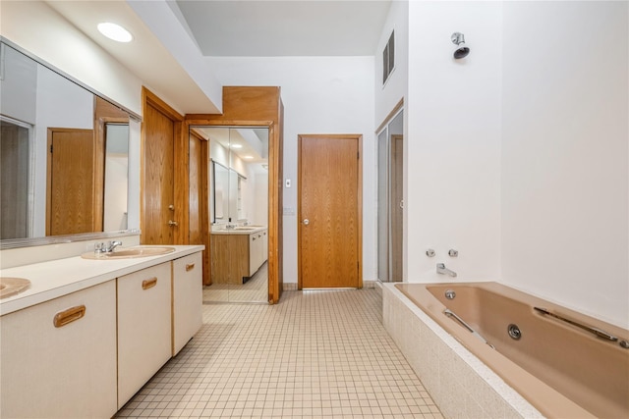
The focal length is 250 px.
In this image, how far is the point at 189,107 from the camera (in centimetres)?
257

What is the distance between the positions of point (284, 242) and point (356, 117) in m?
1.91

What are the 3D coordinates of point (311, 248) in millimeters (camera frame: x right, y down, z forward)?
(-45, 518, 3312)

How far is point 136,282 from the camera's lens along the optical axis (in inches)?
50.6

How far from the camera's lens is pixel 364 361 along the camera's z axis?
1704mm

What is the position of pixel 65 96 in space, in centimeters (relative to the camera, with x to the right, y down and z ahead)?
(-140, -63, 141)

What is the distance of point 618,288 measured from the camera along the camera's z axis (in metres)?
1.28

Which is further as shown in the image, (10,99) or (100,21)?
(100,21)

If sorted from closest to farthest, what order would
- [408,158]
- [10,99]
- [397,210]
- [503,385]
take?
[503,385]
[10,99]
[408,158]
[397,210]

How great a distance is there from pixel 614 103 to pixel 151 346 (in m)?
2.74

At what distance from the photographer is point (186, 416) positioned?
4.13ft

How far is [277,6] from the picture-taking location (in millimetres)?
2527

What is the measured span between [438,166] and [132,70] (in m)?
2.50

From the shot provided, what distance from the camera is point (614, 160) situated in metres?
1.28

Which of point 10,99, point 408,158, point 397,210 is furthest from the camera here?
point 397,210

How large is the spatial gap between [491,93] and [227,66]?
3030 mm

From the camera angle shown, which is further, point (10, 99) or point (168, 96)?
point (168, 96)

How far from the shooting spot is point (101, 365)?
1057mm

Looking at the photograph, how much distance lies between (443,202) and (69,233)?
256 cm

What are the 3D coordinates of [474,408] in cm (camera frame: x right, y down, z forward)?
(64, 80, 100)

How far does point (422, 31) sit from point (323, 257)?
8.36 ft

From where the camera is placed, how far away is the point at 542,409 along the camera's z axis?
776 millimetres

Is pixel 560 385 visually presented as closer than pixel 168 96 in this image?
Yes
